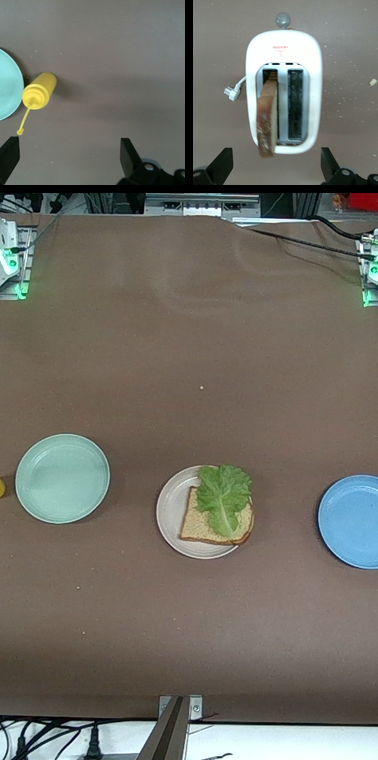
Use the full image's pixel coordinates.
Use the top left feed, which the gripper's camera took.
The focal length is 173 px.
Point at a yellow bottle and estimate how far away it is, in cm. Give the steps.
Pixel: (40, 91)
Endpoints: (23, 93), (40, 108)
Size in the image = √((40 - 23)² + (108 - 93)²) = 23 px
Physical size ≈ 4.0 cm
Distance = focal length · physical size / size in the image = 173 · 4.0 / 23 = 30.1 cm
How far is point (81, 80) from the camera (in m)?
0.444
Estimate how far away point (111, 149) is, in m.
0.490
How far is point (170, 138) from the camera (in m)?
0.487
